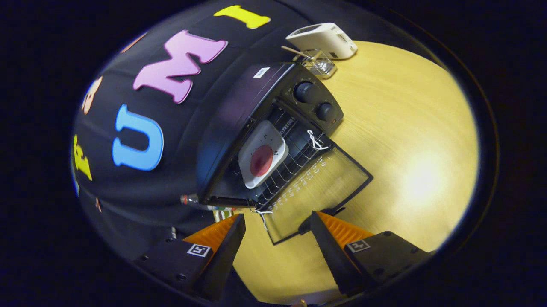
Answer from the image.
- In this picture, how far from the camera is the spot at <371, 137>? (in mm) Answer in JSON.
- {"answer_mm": 235}
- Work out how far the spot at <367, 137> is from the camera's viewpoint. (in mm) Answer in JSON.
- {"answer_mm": 241}
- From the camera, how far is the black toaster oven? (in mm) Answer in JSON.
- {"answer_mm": 201}
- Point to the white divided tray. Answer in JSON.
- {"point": null}
